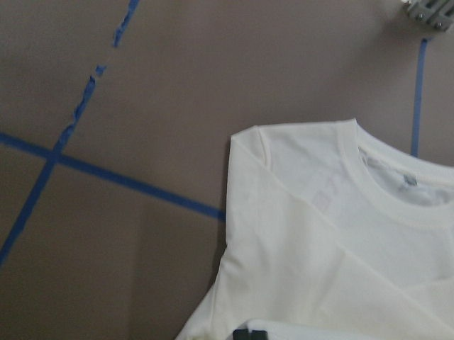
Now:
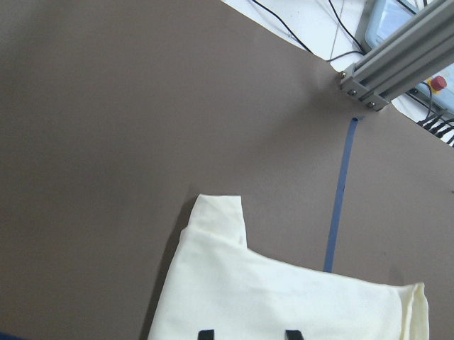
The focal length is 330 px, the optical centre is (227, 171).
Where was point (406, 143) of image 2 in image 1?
out of view
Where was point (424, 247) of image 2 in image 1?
out of view
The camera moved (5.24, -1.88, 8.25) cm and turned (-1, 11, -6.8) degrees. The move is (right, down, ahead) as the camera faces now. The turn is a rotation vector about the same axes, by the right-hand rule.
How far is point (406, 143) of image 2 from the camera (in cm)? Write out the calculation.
Match in image 1: out of view, so can't triangulate
Estimated depth: about 45.3 cm
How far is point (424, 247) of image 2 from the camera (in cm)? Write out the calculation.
Match in image 1: out of view, so can't triangulate
Estimated depth: about 40.2 cm
